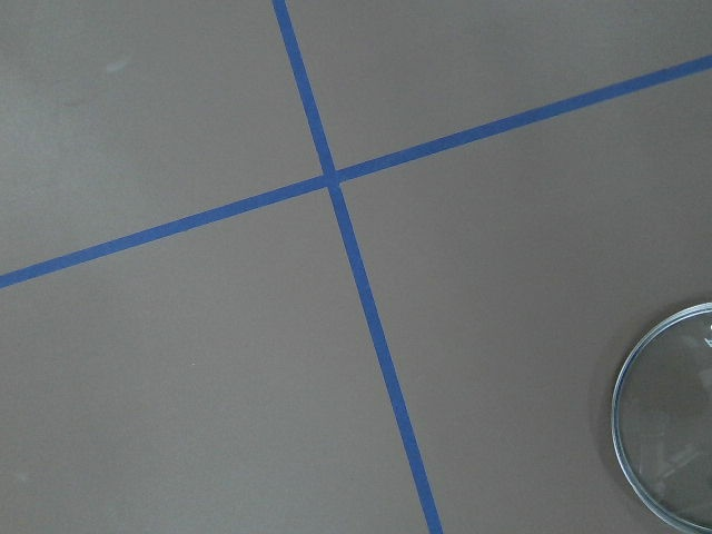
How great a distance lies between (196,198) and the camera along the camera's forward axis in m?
0.42

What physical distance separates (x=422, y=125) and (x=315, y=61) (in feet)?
0.33

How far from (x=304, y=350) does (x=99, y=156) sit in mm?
232

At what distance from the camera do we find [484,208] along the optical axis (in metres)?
0.40

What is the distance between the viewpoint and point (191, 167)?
41.8cm

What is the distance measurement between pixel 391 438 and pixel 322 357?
82 millimetres

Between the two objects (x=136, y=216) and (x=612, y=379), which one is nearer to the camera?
(x=612, y=379)

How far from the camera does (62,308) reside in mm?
420

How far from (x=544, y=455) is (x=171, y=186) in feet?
1.18

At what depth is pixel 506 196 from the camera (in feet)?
1.31

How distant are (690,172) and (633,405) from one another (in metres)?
0.18

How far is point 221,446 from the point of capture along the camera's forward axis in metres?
0.41

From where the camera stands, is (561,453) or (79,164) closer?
(561,453)

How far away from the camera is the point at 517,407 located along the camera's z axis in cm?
39.3

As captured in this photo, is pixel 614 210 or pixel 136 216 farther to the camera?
pixel 136 216

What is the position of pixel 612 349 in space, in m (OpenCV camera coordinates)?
(0.194, 0.061, 0.390)

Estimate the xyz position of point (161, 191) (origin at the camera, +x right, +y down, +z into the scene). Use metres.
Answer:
(-0.157, -0.063, 0.419)

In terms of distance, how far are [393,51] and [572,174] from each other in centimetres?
17.0

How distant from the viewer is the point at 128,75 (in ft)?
1.39

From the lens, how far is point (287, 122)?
0.41 metres

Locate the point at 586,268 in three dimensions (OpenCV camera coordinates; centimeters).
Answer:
(17.6, 0.0, 39.4)
